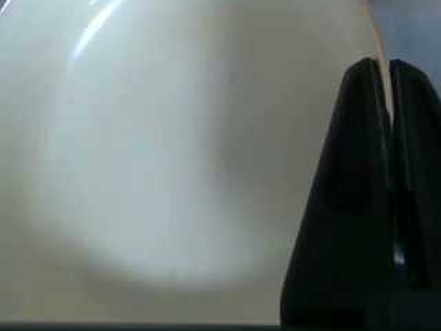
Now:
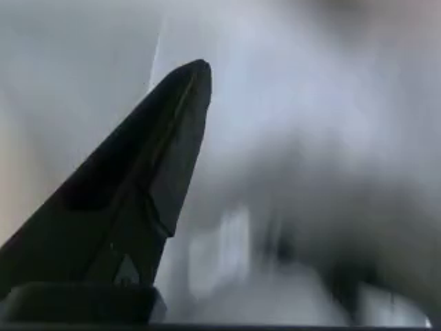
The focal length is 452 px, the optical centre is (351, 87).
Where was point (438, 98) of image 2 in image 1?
[421, 50]
